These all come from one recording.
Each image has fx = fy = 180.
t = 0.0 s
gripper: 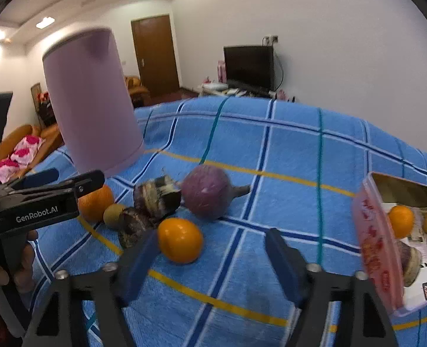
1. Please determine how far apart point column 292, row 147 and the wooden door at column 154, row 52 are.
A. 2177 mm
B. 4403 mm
B.
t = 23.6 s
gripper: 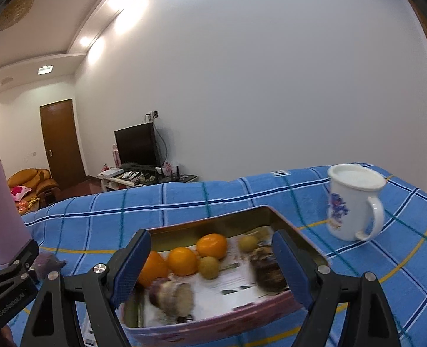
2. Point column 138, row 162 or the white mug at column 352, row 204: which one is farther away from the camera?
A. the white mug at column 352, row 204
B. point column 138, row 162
B.
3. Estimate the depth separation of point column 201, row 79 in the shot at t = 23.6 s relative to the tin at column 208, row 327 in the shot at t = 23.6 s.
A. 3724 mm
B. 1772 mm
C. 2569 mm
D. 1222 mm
D.
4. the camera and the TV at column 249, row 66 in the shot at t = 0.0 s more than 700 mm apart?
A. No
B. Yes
B.
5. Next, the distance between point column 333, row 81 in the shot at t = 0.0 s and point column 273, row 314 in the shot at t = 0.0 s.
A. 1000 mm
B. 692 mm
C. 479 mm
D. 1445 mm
D.
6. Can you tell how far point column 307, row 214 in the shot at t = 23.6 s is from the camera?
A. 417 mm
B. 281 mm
B.
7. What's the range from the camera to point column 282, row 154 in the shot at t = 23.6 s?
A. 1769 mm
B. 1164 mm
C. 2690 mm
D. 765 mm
B.
